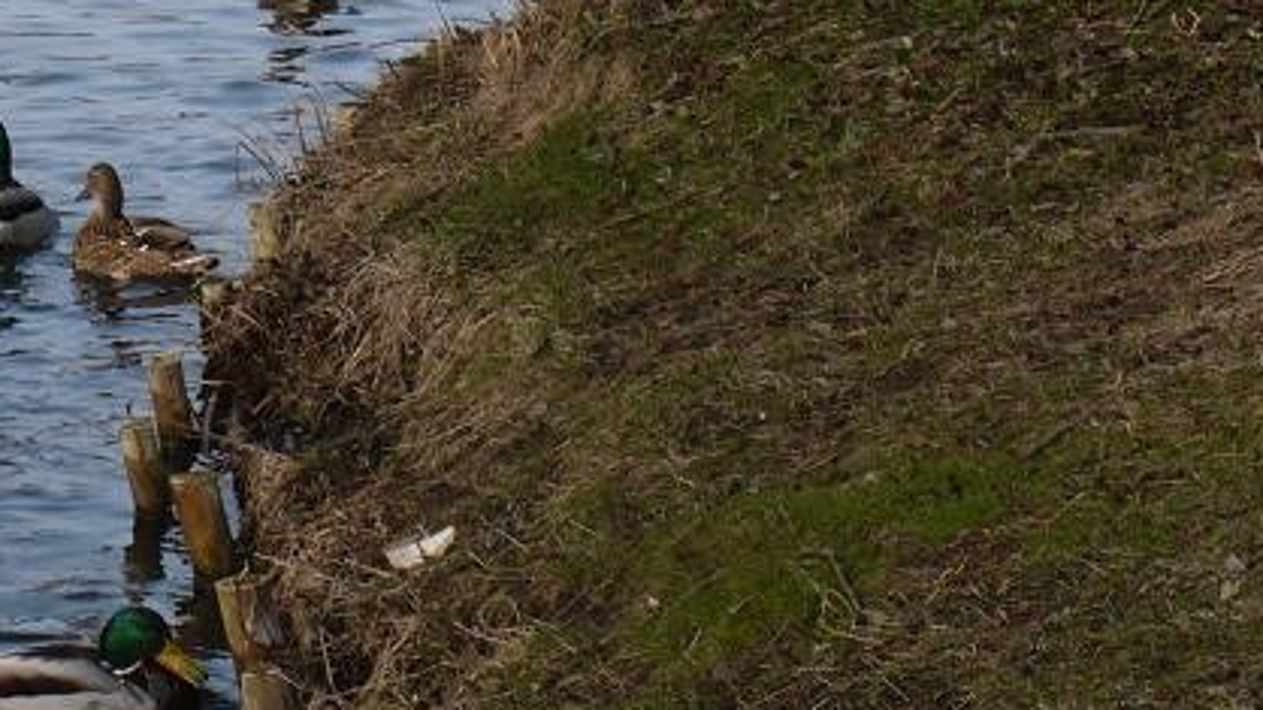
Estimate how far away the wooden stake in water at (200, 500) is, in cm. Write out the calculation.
Edges: (177, 434), (214, 584)
Actual size ≈ 35.9 cm
Apparent size = √((214 - 177)² + (584 - 434)²) = 154 px
Focal length ≈ 3670 px
Distance = focal length × actual size / apparent size = 3670 × 35.9 / 154 = 855.5 cm
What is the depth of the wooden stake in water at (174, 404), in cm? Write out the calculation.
Edges: (161, 353), (184, 468)
Actual size ≈ 30.2 cm
Apparent size = √((184 - 161)² + (468 - 353)²) = 117 px
Distance = focal length × actual size / apparent size = 3670 × 30.2 / 117 = 947.3 cm
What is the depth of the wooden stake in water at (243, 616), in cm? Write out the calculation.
Edges: (238, 573), (261, 666)
Actual size ≈ 20.4 cm
Apparent size = √((261 - 238)² + (666 - 573)²) = 96 px
Distance = focal length × actual size / apparent size = 3670 × 20.4 / 96 = 779.9 cm
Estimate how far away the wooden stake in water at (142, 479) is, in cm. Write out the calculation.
Edges: (133, 419), (158, 525)
Actual size ≈ 27.2 cm
Apparent size = √((158 - 133)² + (525 - 419)²) = 109 px
Distance = focal length × actual size / apparent size = 3670 × 27.2 / 109 = 915.8 cm
